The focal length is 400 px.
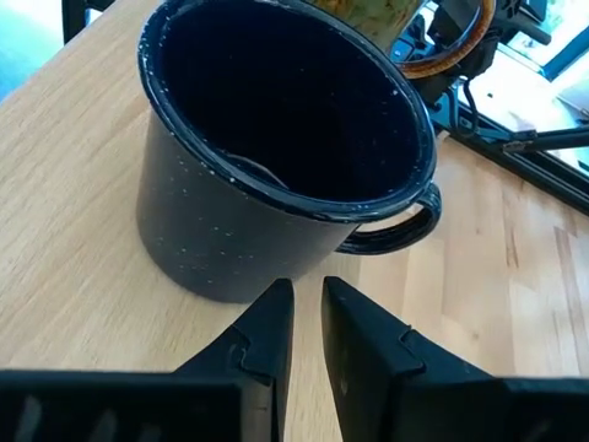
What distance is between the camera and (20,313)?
5.56 inches

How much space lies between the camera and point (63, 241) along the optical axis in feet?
0.530

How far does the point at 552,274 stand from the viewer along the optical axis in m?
0.546

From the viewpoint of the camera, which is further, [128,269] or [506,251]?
[506,251]

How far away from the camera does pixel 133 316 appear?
15.7 centimetres

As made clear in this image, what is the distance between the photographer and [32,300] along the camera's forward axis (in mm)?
145

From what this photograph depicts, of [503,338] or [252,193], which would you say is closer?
[252,193]

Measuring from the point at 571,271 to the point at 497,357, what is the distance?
228 mm

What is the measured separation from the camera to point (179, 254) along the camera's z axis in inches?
5.88

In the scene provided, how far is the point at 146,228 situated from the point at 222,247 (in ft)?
0.154

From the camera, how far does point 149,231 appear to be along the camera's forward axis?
0.158 m

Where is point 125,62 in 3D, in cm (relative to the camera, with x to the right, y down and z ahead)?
(-10.0, -9.4, 22.9)

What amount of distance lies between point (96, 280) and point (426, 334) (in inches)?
13.31

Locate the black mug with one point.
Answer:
[286,147]

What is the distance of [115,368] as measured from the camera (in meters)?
0.145

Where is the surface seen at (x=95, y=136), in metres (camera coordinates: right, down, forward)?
(-0.101, -0.043, 0.195)

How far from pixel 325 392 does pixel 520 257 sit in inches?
13.93

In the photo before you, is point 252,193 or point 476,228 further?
point 476,228
